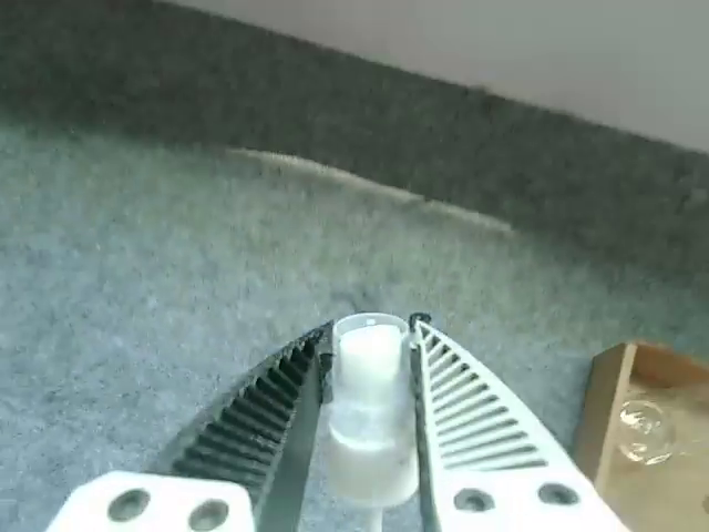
The distance from the camera to the grey carpet-covered table at (132,221) comes out to 330 mm.
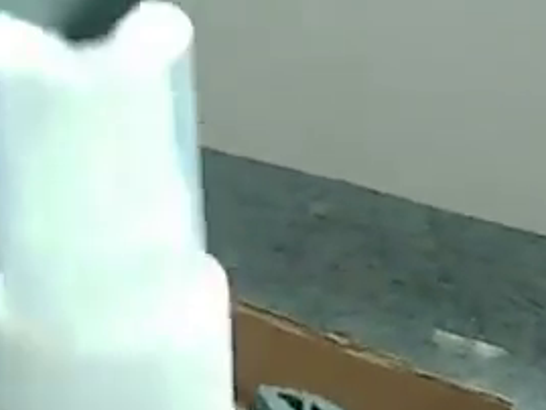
The distance from the camera to the surface at (195,256) comes out to 103 mm.
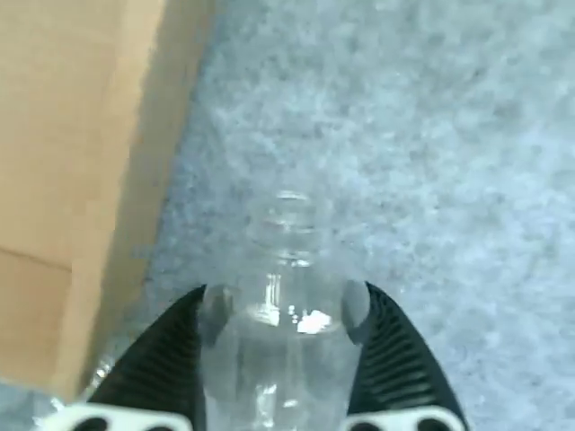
The distance from the camera to the cardboard box at (73,135) comes out to 105 mm.
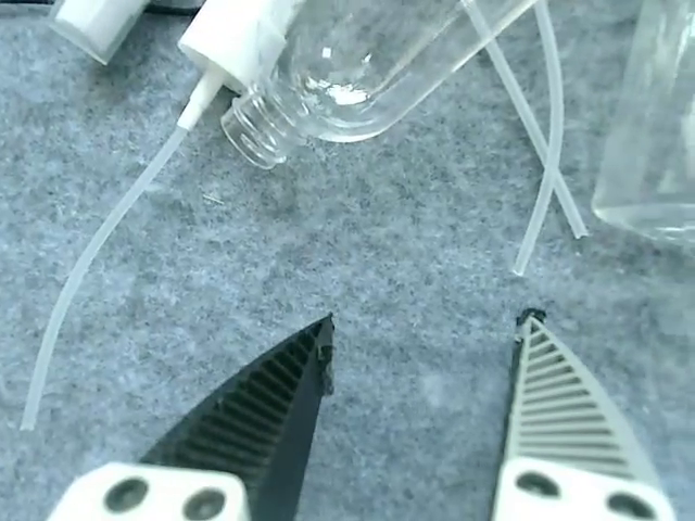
The distance from the camera to the thin floppy tube at (79,269) comes out to 148 mm.
